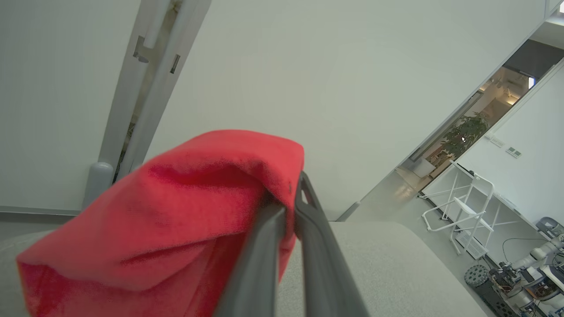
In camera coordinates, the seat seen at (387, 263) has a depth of 46.3 centimeters.
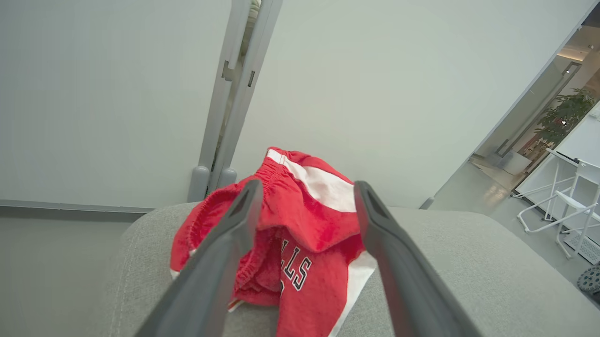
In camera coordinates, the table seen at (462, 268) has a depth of 39.5 centimeters.
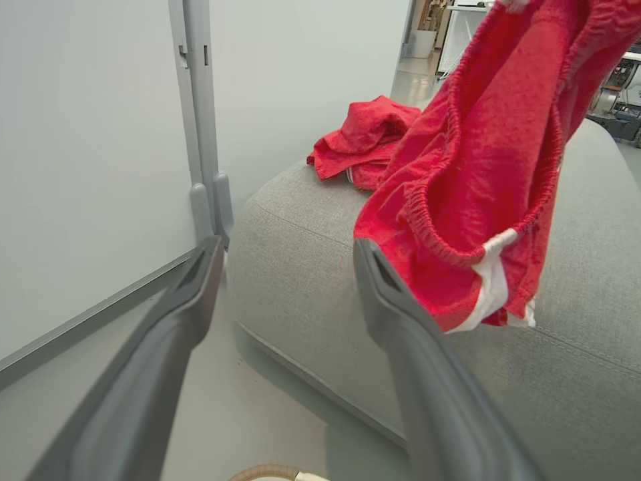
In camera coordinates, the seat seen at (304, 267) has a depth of 39.8 centimeters.
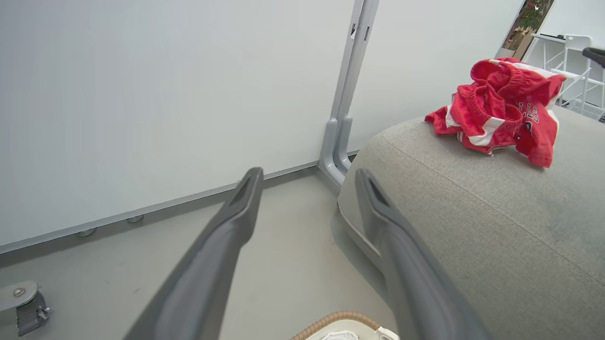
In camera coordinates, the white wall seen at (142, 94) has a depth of 39.5 centimeters.
